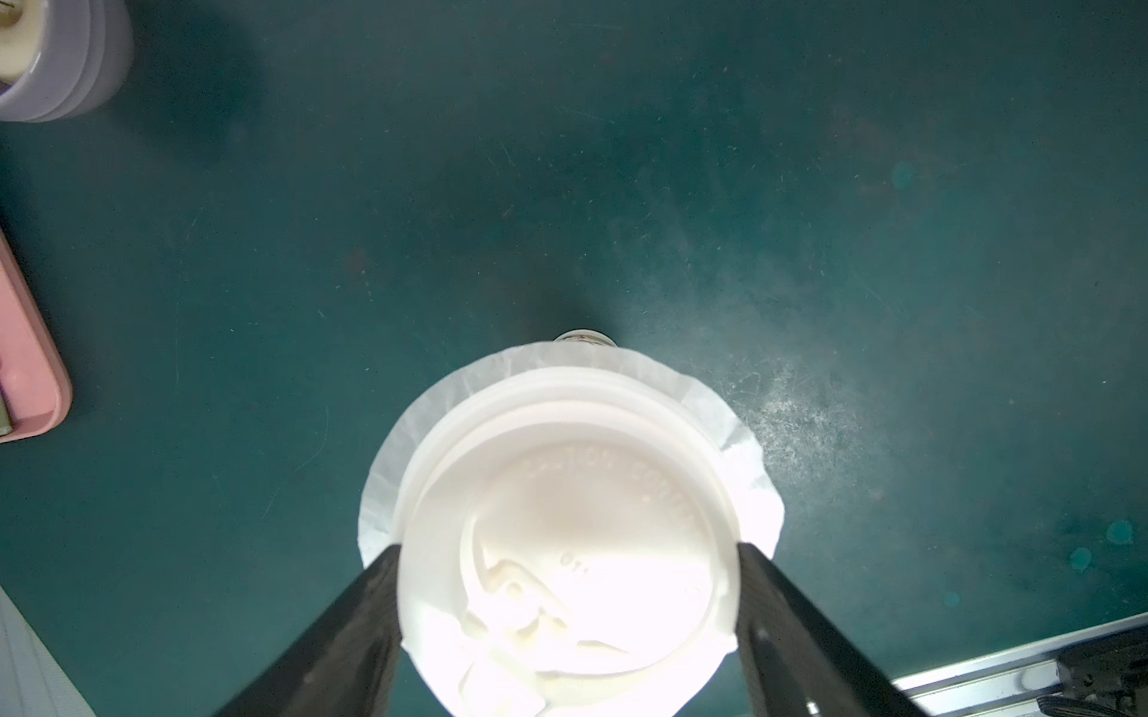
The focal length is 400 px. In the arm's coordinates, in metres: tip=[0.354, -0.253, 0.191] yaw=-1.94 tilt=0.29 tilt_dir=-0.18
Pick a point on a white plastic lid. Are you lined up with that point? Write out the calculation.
White plastic lid: at (568, 516)
Where the gripper would land: (569, 575)
Error right in the image: about 0.000 m
Error up in the image: about 0.016 m
Image right, in the arm's axes = (cos(yaw), sin(yaw)) = (cos(-1.94), sin(-1.94)) = (-0.361, -0.933)
Image up, in the arm's axes = (-sin(yaw), cos(yaw)) = (0.933, -0.361)
Move = error right * image right + error up * image up = 0.000 * (-0.361, -0.933) + 0.016 * (0.933, -0.361) = (0.015, -0.006) m
Target = tip + move = (0.354, -0.253) + (0.015, -0.006) = (0.369, -0.259) m
Distance to move = sqrt(0.015^2 + (-0.006)^2) = 0.016 m
Lined up (within 0.02 m)? 0.016 < 0.02, so yes
